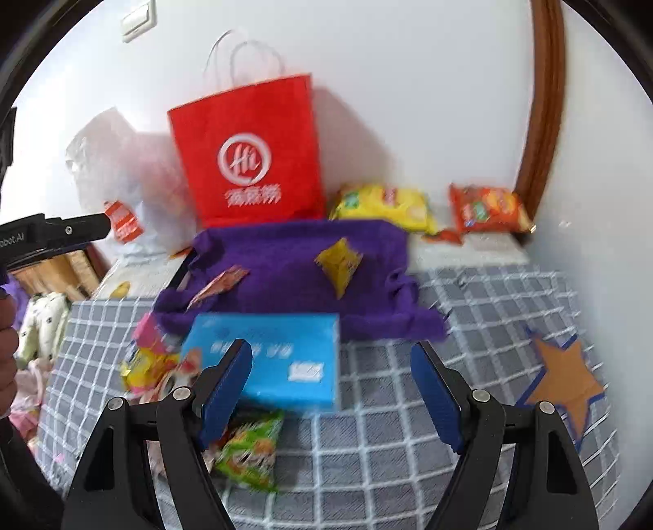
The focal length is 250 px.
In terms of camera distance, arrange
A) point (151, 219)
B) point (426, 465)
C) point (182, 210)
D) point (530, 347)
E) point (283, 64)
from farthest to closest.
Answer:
point (182, 210) → point (151, 219) → point (283, 64) → point (530, 347) → point (426, 465)

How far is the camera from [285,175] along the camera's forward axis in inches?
14.08

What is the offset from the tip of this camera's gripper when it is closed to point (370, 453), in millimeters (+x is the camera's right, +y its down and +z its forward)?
(34, 124, 58)

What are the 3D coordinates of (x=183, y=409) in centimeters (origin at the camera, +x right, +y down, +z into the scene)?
(-4.6, 4.1, 6.1)

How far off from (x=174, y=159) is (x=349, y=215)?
1.253ft

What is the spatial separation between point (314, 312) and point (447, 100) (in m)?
0.444

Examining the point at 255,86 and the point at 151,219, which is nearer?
the point at 255,86

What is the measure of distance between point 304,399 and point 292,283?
0.191 meters

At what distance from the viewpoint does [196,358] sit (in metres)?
0.178

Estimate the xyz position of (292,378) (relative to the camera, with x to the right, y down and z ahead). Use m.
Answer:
(-0.032, 0.082, 0.193)

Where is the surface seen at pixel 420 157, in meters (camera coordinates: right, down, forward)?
(0.175, -0.240, 0.437)

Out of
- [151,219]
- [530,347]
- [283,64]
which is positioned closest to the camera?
[530,347]

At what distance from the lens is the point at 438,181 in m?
0.470

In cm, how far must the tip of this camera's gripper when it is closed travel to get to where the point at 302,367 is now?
8.4

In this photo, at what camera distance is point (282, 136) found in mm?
312

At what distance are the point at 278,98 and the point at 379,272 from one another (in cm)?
28.1

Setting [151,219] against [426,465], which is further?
[151,219]

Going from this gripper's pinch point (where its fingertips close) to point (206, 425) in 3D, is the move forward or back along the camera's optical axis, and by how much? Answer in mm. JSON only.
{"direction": "back", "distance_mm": 69}

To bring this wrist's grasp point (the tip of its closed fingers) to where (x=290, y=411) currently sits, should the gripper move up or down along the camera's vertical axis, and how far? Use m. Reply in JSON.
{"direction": "down", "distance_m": 0.088}

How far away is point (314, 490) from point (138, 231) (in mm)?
489

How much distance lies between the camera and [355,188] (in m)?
0.453

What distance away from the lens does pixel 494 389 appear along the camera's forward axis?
8.34 inches

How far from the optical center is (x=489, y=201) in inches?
16.72

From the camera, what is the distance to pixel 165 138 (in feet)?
1.235

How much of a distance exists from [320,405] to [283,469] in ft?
0.261

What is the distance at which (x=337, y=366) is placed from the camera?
20.4 cm
